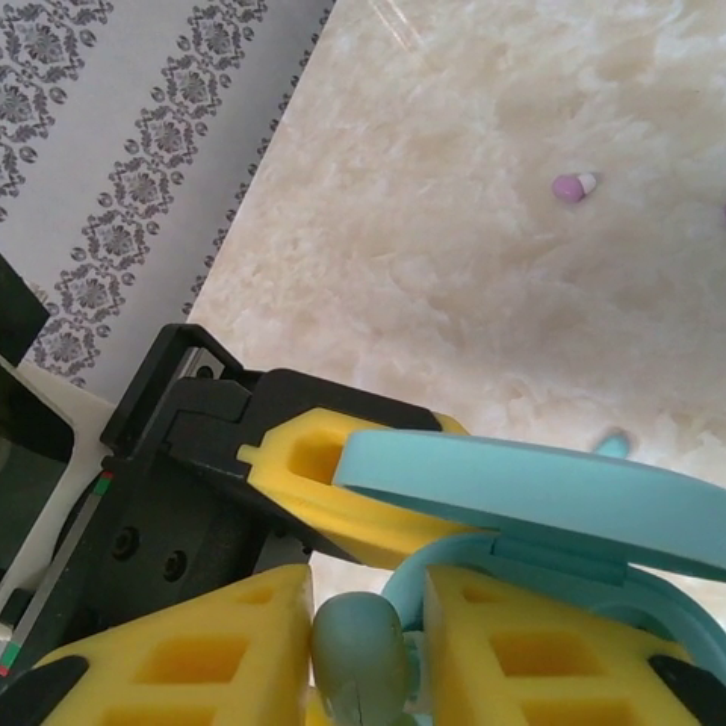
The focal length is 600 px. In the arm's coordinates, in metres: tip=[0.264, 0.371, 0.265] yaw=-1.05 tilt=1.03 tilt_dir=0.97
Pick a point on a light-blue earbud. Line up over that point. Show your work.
Light-blue earbud: pixel (363, 648)
Going straight down, the gripper lands at: (370, 594)
Offset right in the image ≈ 0.002 m
Offset up in the image ≈ -0.007 m
Image right, in the arm's axes = (cos(yaw), sin(yaw)) = (cos(-1.05), sin(-1.05)) = (0.498, -0.867)
Image up, in the arm's axes = (-sin(yaw), cos(yaw)) = (0.867, 0.498)
Move = offset right * image right + offset up * image up = 0.002 * (0.498, -0.867) + (-0.007) * (0.867, 0.498) = (-0.005, -0.005) m
New position = tip + move = (0.264, 0.371) + (-0.005, -0.005) = (0.259, 0.366) m
Distance to move = sqrt((-0.005)^2 + (-0.005)^2) = 0.007 m
Already lined up (within 0.02 m)? 0.007 < 0.02, so yes
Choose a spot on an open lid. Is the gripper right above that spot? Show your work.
Open lid: pixel (563, 499)
Going straight down, the gripper lands at: (370, 594)
Offset right in the image ≈ 0.038 m
Offset up in the image ≈ 0.007 m
Image right, in the arm's axes = (cos(yaw), sin(yaw)) = (cos(-1.05), sin(-1.05)) = (0.498, -0.867)
Image up, in the arm's axes = (-sin(yaw), cos(yaw)) = (0.867, 0.498)
Move = offset right * image right + offset up * image up = 0.038 * (0.498, -0.867) + 0.007 * (0.867, 0.498) = (0.025, -0.029) m
New position = tip + move = (0.264, 0.371) + (0.025, -0.029) = (0.289, 0.342) m
Distance to move = sqrt(0.025^2 + (-0.029)^2) = 0.038 m
Lined up (within 0.02 m)? 0.038 >= 0.02, so no
